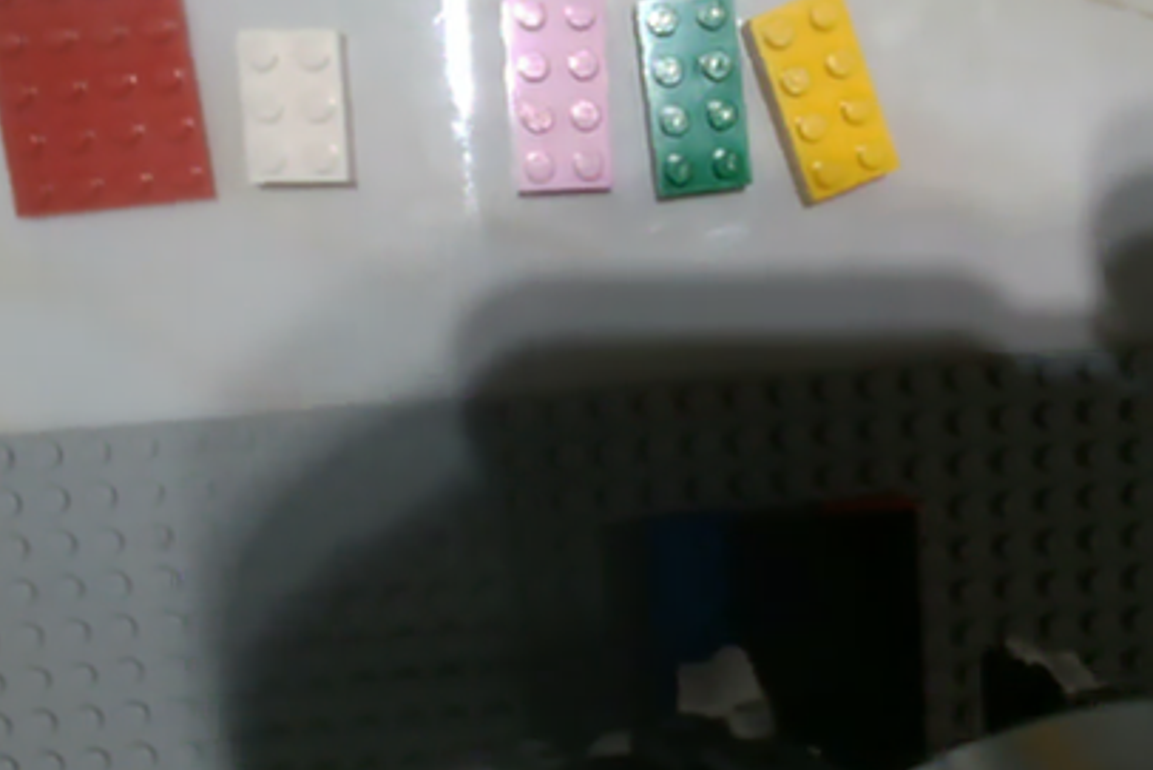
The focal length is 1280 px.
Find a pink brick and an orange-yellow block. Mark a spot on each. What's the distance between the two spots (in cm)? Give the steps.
Pink brick: at (555, 26), depth ≈ 21.1 cm
Orange-yellow block: at (802, 35), depth ≈ 21.4 cm
Difference in the image plane ≈ 4.1 cm
Depth difference = 21.4 − 21.1 = 0.3 cm
Total distance = √(difference in the image plane² + depth difference²) = √(4.1² + 0.3²) = 4.1 cm
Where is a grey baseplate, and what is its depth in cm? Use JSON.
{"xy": [120, 652], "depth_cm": 22.8}
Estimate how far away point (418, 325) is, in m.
0.223
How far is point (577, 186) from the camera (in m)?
0.214
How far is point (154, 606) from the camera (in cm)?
22.7
